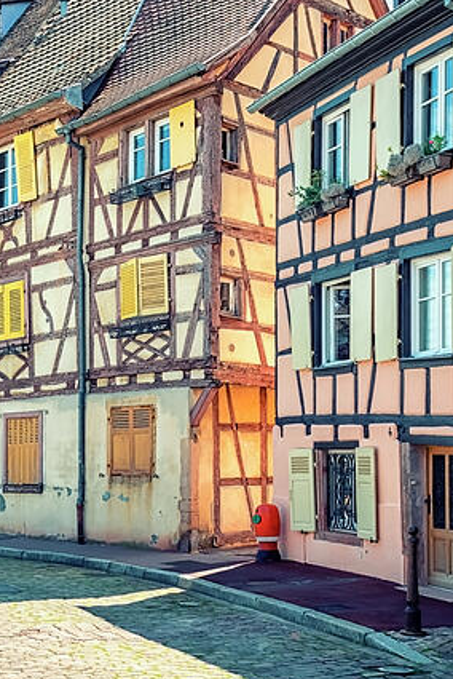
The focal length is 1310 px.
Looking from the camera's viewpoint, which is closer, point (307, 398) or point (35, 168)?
point (307, 398)

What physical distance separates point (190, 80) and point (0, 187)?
7287mm

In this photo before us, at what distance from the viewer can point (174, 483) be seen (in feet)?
72.1

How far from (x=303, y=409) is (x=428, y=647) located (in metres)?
8.30

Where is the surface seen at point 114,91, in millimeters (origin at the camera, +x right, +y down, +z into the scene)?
(-2104, -4639, 24309)

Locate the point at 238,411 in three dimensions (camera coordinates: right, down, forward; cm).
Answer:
(20, 121, 2253)

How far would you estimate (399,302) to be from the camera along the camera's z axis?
16756mm

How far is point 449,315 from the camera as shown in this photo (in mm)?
15927

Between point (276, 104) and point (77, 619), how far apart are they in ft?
31.0

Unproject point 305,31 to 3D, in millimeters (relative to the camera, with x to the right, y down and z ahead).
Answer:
(1457, -5662, 23954)

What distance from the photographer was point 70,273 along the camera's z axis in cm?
2505

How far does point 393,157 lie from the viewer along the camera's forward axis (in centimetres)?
1641

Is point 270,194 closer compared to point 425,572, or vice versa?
point 425,572

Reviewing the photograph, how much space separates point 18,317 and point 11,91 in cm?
508

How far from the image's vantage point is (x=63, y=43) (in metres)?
28.1

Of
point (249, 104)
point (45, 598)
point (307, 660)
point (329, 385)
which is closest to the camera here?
point (307, 660)

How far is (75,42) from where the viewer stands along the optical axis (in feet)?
90.6

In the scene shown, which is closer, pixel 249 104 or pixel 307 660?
pixel 307 660

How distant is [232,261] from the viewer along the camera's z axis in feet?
72.8

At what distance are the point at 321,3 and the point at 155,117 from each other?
3.97 m

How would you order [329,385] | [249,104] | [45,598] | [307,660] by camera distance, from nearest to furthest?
1. [307,660]
2. [45,598]
3. [329,385]
4. [249,104]

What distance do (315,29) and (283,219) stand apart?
18.0 ft

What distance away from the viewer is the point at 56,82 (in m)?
26.3
